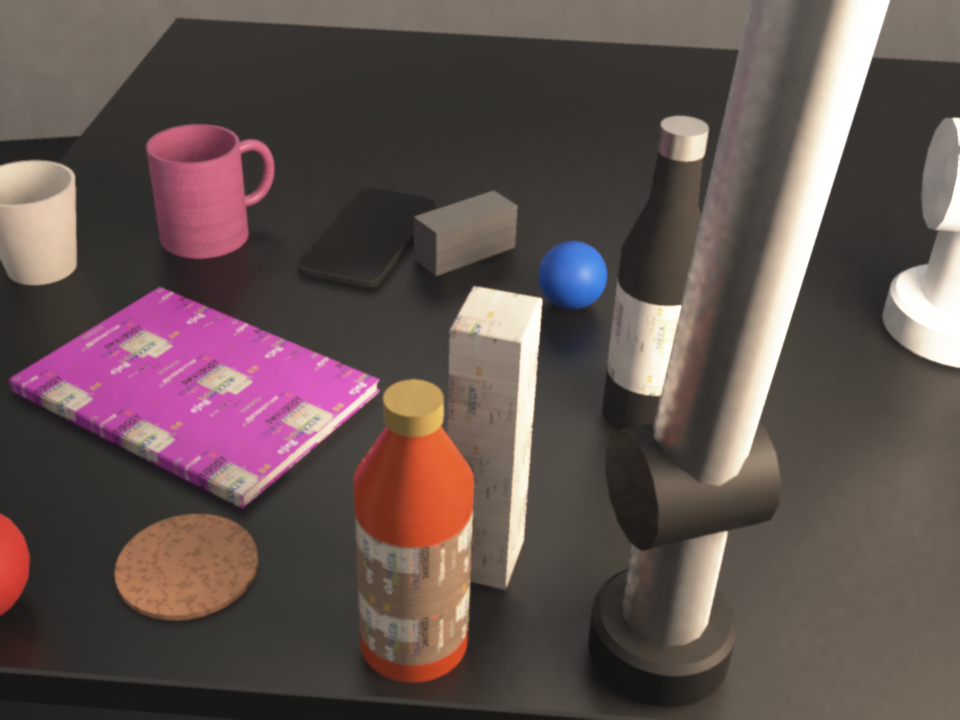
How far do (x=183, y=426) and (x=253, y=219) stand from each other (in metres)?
0.318

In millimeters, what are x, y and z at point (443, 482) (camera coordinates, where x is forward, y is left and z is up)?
(583, 18, -62)

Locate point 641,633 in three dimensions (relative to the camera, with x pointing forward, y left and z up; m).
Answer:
(0.640, -0.090, -0.152)

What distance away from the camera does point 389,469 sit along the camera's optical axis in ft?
1.900

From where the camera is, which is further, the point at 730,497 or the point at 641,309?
the point at 641,309

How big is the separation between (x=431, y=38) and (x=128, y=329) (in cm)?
71.1

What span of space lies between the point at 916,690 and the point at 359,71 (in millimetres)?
971

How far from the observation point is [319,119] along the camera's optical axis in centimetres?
125.8

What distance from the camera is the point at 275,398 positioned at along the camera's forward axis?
0.842m

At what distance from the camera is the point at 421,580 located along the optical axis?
606mm

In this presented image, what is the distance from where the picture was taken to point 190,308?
0.933 metres

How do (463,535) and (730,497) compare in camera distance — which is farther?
(463,535)

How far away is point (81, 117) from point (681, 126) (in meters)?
2.915

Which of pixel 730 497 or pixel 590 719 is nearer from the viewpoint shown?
pixel 730 497

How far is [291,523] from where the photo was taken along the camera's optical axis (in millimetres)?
754

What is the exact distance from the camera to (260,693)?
2.127 ft

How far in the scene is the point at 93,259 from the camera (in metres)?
1.010
